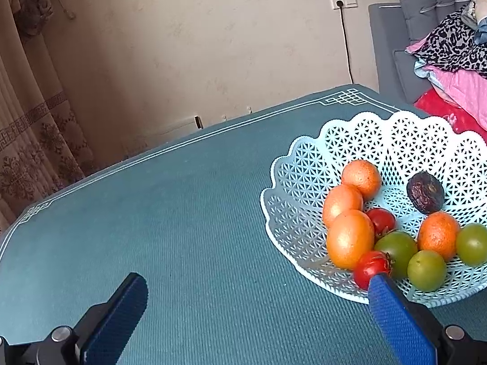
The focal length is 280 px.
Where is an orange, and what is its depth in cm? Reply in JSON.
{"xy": [351, 237], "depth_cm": 18.3}
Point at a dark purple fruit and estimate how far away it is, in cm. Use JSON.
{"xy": [424, 189], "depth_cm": 20.4}
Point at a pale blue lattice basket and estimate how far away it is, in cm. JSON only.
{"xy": [404, 144], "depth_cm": 26.0}
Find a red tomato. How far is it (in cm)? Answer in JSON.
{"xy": [376, 261], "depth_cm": 16.0}
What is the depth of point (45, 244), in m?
0.331
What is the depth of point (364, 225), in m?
0.186
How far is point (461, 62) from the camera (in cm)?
92.1
